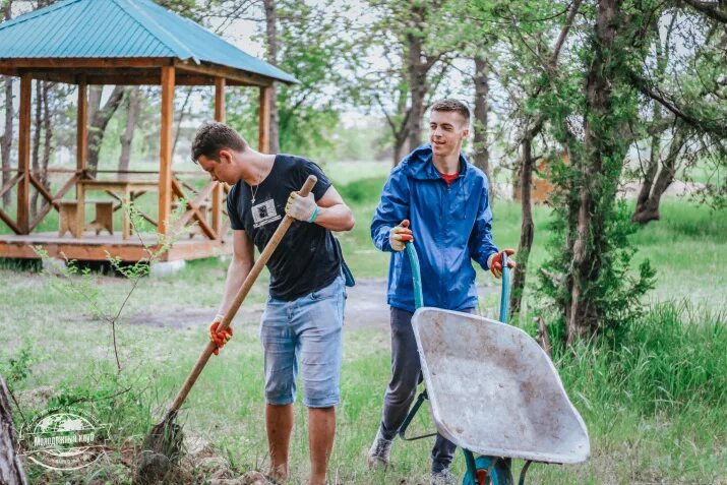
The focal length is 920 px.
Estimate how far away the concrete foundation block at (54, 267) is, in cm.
1207.0
